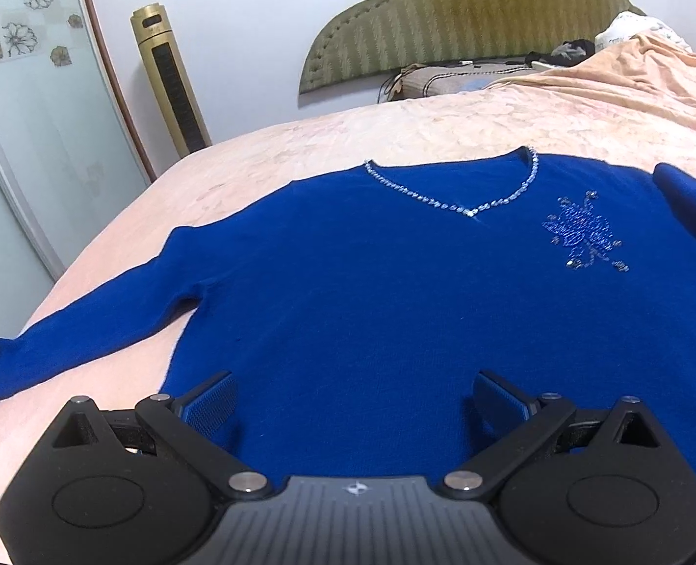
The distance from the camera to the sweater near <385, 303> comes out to 0.221 meters.
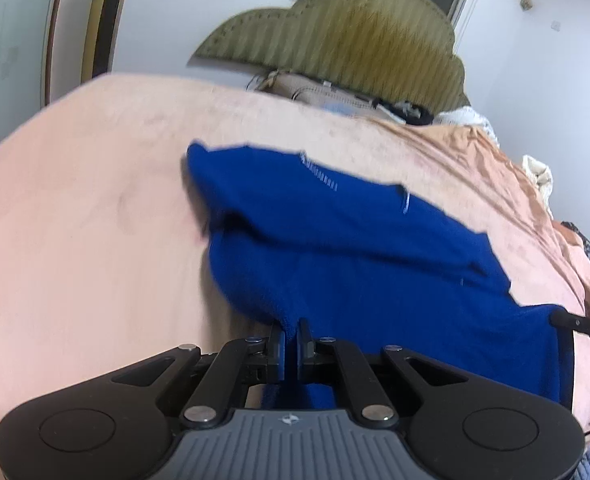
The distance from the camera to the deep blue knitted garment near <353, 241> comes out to 0.311 meters.
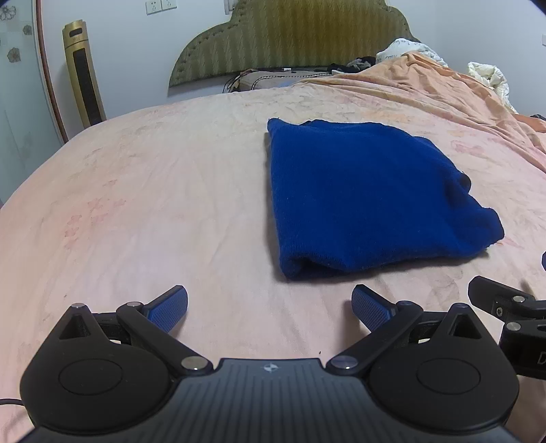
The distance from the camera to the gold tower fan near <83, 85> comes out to 0.841 meters.
